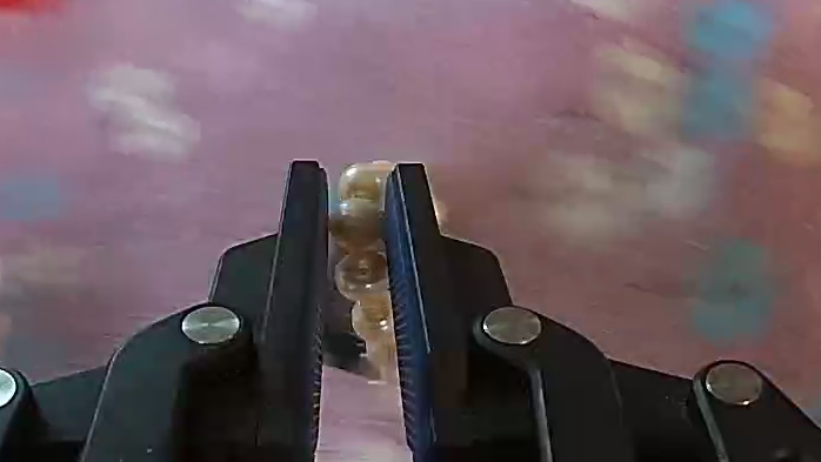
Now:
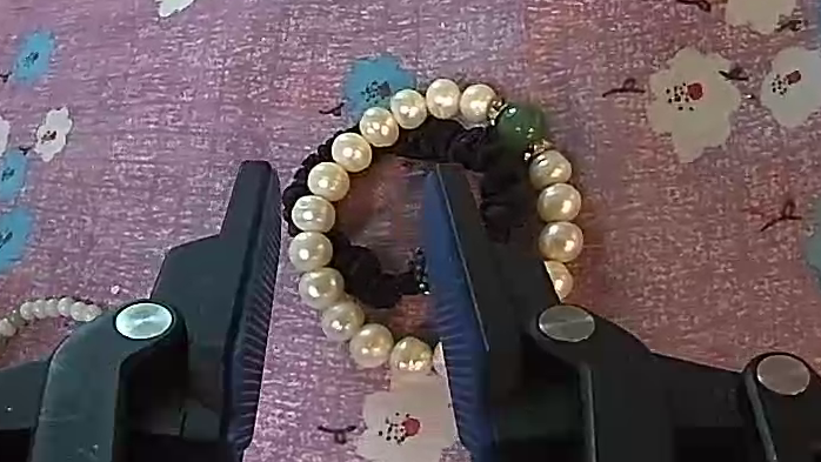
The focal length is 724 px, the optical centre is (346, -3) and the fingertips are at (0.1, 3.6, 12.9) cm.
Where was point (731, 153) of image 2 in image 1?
[616, 241]
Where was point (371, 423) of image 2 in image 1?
out of view
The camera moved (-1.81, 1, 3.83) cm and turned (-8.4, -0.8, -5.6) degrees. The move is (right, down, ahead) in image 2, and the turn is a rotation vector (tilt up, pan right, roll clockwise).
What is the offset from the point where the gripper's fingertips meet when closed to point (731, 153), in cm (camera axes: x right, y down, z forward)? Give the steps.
Same point in image 1: (616, 241)
Lens distortion: too large to triangulate
Estimated depth: about 14.2 cm
Right of the camera: about 8.5 cm
Down from the camera: about 3.5 cm
From the fingertips = (right, down, depth) - fingertips = (8.5, 3.5, 14.2) - (0.1, 3.6, 12.9) = (8.4, -0.1, 1.3) cm
Between the fingers? no
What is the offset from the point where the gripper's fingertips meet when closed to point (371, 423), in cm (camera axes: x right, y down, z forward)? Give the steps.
Same point in image 1: out of view, so can't triangulate
Estimated depth: about 14.1 cm
Right of the camera: about 0.5 cm
Down from the camera: about 9.5 cm
From the fingertips = (right, down, depth) - fingertips = (0.5, 9.5, 14.1) - (0.1, 3.6, 12.9) = (0.4, 5.9, 1.2) cm
Between the fingers? no
